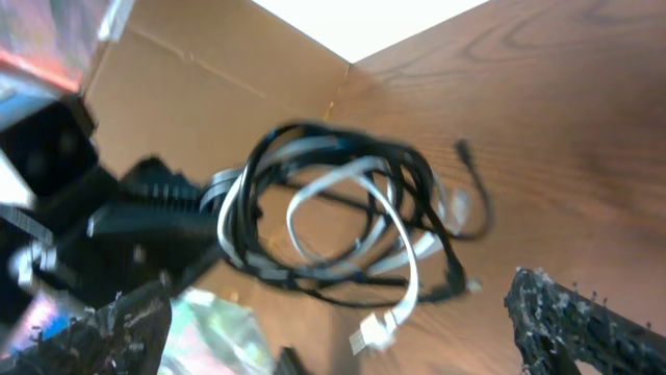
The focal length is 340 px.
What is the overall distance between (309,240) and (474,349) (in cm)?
50.1

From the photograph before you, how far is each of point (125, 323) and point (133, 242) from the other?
11.9 cm

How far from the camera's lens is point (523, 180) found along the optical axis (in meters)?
0.39

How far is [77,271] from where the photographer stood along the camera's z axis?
0.17 meters

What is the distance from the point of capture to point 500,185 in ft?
1.36

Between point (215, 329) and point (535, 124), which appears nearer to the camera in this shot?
point (535, 124)

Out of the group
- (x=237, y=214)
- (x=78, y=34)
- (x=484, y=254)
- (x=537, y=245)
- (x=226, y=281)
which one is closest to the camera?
(x=237, y=214)

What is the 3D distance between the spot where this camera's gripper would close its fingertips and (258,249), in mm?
89

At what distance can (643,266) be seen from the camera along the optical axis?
0.883ft

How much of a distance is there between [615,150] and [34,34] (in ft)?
3.48

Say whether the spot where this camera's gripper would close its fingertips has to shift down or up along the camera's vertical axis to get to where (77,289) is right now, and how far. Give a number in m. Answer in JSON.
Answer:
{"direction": "down", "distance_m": 0.019}

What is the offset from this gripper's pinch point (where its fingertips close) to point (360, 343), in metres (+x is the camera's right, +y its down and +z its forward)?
(0.047, 0.208, 0.426)

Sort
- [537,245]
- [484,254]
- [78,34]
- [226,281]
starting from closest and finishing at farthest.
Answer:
[537,245] → [484,254] → [78,34] → [226,281]

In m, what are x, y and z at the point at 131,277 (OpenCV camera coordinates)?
(-0.111, 0.051, 0.187)

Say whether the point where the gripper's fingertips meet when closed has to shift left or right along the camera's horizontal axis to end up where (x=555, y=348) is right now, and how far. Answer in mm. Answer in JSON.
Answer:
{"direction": "right", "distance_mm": 55}

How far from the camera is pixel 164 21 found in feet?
2.74

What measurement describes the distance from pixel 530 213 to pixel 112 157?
2.898 ft

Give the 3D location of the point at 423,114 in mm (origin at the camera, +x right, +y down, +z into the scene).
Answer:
(169, -130, 614)

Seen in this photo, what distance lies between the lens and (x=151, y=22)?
0.82 meters

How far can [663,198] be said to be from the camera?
27.5cm

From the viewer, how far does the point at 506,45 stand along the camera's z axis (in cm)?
49.9

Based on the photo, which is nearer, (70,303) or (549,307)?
(549,307)

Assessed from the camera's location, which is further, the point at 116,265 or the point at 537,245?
the point at 537,245

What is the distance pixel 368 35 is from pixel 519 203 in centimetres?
63.2

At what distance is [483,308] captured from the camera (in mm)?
371

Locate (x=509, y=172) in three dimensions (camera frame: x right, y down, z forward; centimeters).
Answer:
(21.9, -1.6, 41.0)

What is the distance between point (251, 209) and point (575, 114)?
1.235 ft
